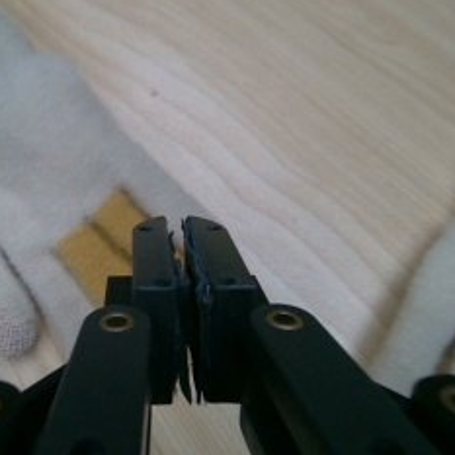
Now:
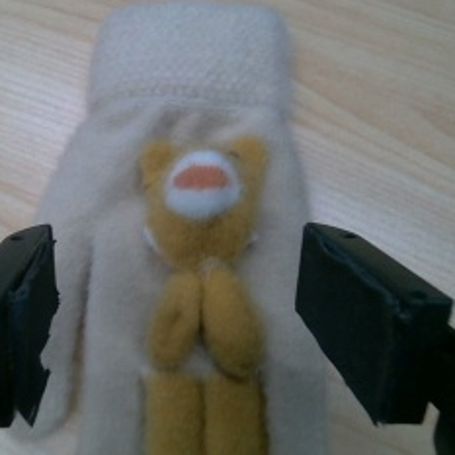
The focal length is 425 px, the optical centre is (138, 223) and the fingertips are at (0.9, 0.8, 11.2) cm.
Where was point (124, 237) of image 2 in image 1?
out of view
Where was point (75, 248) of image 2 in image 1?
[454, 314]
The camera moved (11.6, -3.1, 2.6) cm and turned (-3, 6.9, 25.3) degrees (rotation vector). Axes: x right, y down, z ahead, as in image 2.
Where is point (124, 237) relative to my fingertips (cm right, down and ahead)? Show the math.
Match in image 1: out of view, so can't triangulate
Estimated depth ≈ 14.0 cm
Right of the camera = (x - centre x) · depth / focal length = (124 - 138) · 14.0 / 425 = -0.5 cm
Down from the camera = (y - centre y) · depth / focal length = (237 - 223) · 14.0 / 425 = 0.5 cm
From the fingertips = (right, down, depth) - fingertips = (-0.5, 0.5, 14.0) - (0.9, 0.8, 11.2) = (-1.4, -0.3, 2.8) cm
Would closing now pinch that exact spot? no
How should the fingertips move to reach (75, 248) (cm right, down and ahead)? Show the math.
Match in image 1: (454, 314)
Lens distortion: small
Without the rotation = (454, 314) rotated by (3, -6.9, -25.3) degrees = (385, 164)
Parallax in x = 385 - 75 = 310 px
Pixels from centre = 385 - 138 = 247 px
Depth = (focal length · move right - pixels from centre · move ahead) / parallax = (425 · 11.6 - 247 · 2.6) / 310 = (4930 - 642.2) / 310 = 4287.8 / 310 = 13.8 cm
Right of the camera = (x - centre x) · depth / focal length = (75 - 138) · 13.8 / 425 = -2.0 cm
Down from the camera = (y - centre y) · depth / focal length = (248 - 223) · 13.8 / 425 = 0.8 cm
From the fingertips = (right, down, depth) - fingertips = (-2.0, 0.8, 13.8) - (0.9, 0.8, 11.2) = (-2.9, 0.0, 2.6) cm
Would closing now pinch that exact spot? no
